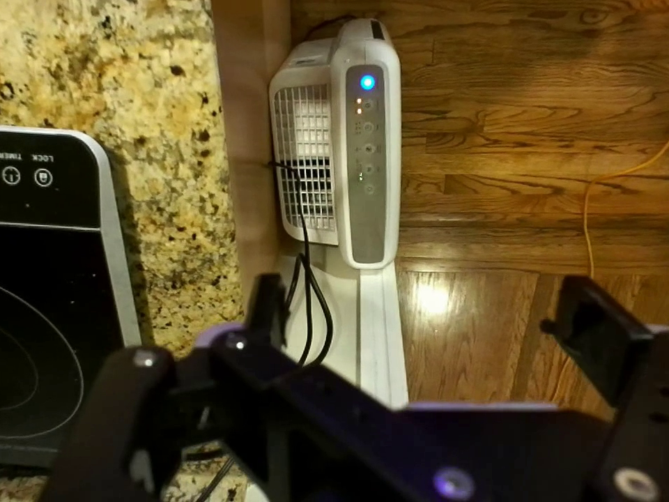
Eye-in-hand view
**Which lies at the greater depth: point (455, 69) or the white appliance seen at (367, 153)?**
Point (455, 69) is farther.

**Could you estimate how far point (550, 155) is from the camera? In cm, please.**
It's 140.4 cm away.

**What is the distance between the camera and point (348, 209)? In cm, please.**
About 97.1 cm.

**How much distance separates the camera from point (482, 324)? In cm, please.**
170.5 cm from the camera.

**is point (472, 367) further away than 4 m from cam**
no

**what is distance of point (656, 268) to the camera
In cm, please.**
Depth: 156.7 cm.

